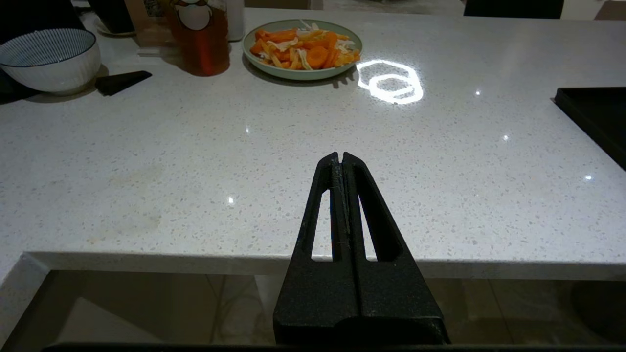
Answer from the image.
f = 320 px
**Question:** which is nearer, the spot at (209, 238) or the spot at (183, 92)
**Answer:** the spot at (209, 238)

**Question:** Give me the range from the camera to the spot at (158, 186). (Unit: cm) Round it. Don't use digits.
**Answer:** thirty-four centimetres

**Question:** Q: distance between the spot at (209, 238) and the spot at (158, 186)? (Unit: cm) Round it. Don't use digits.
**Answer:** nine centimetres

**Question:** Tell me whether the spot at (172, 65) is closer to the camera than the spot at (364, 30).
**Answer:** yes

